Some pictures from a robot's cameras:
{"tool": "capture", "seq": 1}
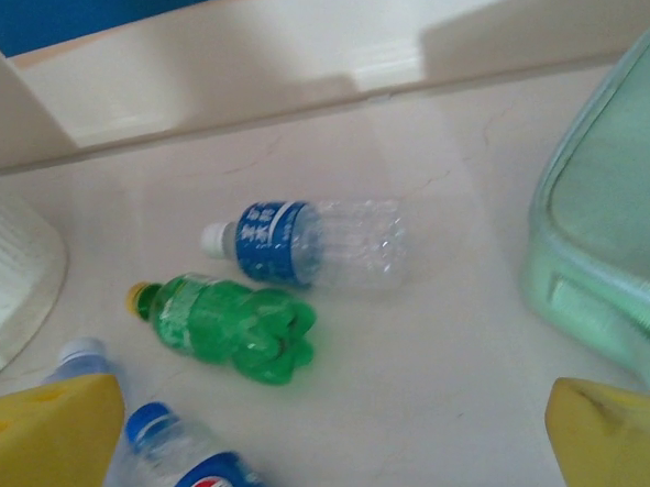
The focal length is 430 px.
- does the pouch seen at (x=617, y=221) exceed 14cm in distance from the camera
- Yes
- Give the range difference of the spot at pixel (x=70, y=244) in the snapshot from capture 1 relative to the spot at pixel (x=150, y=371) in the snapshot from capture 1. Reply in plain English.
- Relative to the spot at pixel (x=150, y=371) in the snapshot from capture 1, the spot at pixel (x=70, y=244) in the snapshot from capture 1 is further back by 12.7cm.
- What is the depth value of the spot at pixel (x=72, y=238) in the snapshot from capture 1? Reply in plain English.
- The spot at pixel (x=72, y=238) in the snapshot from capture 1 lies at roughly 47.4cm from the camera.
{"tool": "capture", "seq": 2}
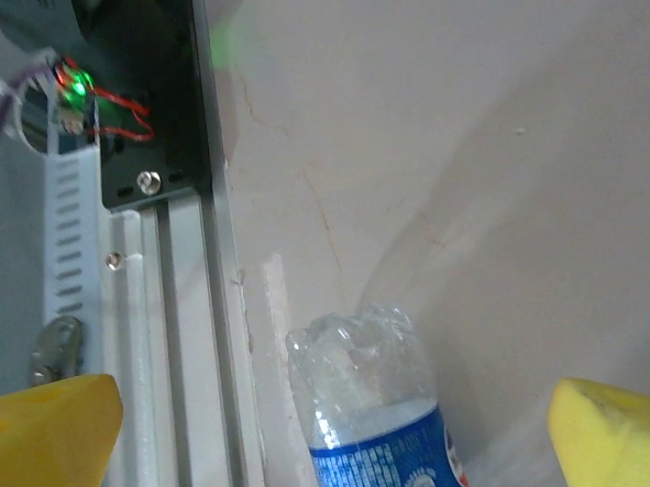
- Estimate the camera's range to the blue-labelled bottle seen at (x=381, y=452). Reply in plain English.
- The blue-labelled bottle seen at (x=381, y=452) lies at roughly 14.9cm from the camera.
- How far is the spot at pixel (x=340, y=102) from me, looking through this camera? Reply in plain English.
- In camera coordinates, the spot at pixel (x=340, y=102) has a depth of 25.2cm.
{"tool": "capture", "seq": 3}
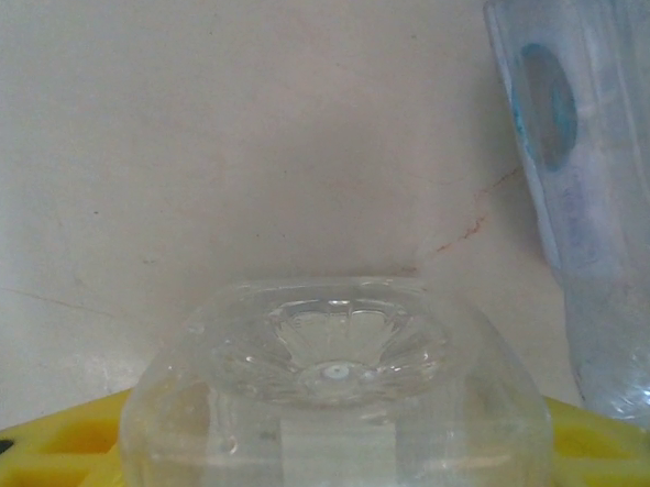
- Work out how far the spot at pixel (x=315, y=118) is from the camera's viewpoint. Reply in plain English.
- The distance between the lens and the spot at pixel (x=315, y=118) is 10.0cm.
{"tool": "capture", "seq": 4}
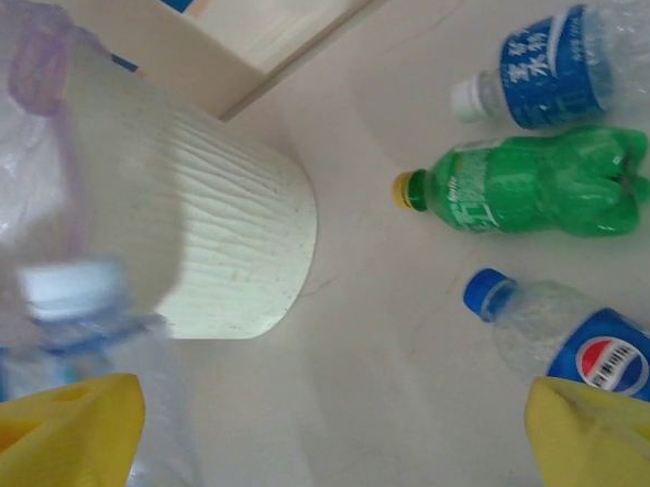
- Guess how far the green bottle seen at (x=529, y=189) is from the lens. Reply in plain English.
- The camera is separated from the green bottle seen at (x=529, y=189) by 23.5cm.
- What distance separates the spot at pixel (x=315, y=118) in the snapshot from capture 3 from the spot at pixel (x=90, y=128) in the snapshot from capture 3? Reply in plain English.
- The spot at pixel (x=90, y=128) in the snapshot from capture 3 lies at a distance from the spot at pixel (x=315, y=118) in the snapshot from capture 3 of about 5.2cm.
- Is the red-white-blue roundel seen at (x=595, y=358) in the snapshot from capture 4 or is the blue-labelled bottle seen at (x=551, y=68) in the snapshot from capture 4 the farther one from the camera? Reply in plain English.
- Of the red-white-blue roundel seen at (x=595, y=358) in the snapshot from capture 4 and the blue-labelled bottle seen at (x=551, y=68) in the snapshot from capture 4, the one farther from the camera is the blue-labelled bottle.
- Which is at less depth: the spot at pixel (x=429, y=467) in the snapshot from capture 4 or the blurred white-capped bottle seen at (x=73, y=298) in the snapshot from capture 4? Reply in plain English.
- Comparing how far the spot at pixel (x=429, y=467) in the snapshot from capture 4 and the blurred white-capped bottle seen at (x=73, y=298) in the snapshot from capture 4 are from the camera, the nearer is the blurred white-capped bottle seen at (x=73, y=298) in the snapshot from capture 4.
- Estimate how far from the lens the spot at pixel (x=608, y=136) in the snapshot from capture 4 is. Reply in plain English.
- Relative to the camera, the spot at pixel (x=608, y=136) in the snapshot from capture 4 sits at a depth of 21.3cm.
